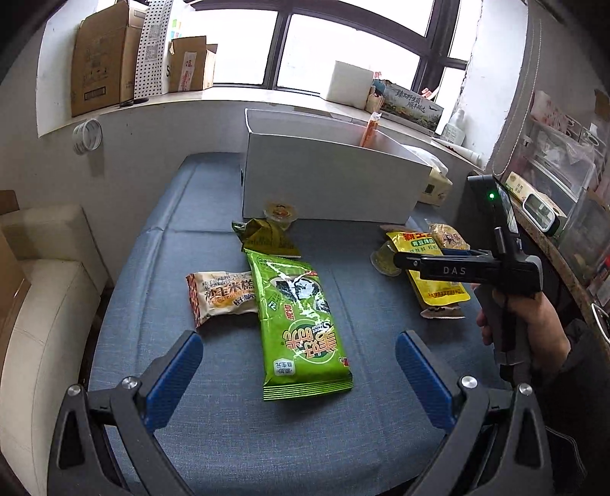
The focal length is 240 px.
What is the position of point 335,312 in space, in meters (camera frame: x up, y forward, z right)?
(-0.049, 0.233, 0.035)

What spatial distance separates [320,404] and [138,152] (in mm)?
625

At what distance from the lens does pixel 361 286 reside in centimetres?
26.6

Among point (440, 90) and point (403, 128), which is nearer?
point (403, 128)

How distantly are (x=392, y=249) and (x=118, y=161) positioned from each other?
0.650 meters

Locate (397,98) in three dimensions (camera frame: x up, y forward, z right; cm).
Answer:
(63.3, 67.4, 37.0)

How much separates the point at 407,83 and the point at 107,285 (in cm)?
167.1

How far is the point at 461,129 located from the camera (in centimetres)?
65.0

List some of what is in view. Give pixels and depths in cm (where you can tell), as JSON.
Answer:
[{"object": "shelf", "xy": [553, 191]}, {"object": "green seaweed bag", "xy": [301, 328], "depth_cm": 19.0}, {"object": "yellow bag", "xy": [435, 282]}, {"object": "white box", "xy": [328, 183], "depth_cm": 30.4}, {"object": "blue cushion", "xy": [214, 431], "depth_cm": 13.2}, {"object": "beige rice-cake packet", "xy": [223, 294], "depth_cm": 20.0}]

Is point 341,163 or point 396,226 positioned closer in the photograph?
point 341,163

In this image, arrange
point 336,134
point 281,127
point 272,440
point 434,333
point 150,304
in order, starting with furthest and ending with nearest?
point 336,134 → point 281,127 → point 434,333 → point 150,304 → point 272,440

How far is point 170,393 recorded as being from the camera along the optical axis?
70mm

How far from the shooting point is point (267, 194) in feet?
0.971

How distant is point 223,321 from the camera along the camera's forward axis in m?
0.201

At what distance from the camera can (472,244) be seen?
877mm

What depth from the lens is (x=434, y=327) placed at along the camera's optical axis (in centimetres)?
24.0

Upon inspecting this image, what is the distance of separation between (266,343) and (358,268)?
0.547ft

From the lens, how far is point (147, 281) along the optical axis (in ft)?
0.688
